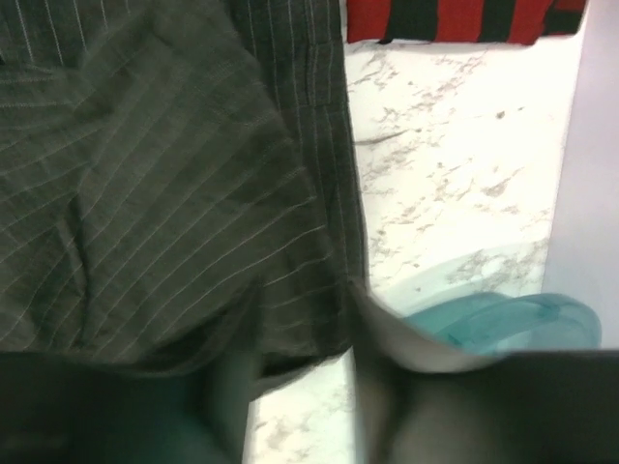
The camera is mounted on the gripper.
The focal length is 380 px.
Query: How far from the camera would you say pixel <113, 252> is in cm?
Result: ~21.3 cm
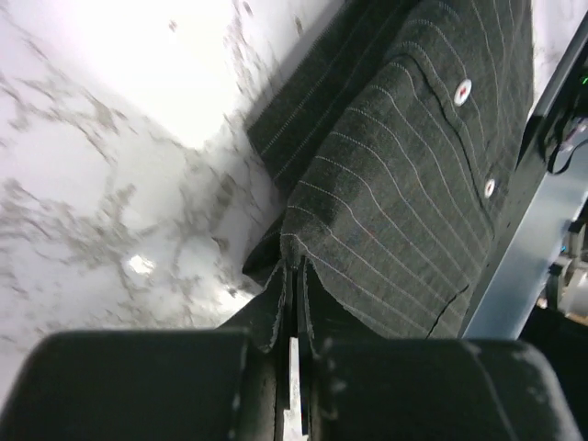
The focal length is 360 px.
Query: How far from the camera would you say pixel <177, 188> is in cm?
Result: ~14.6 cm
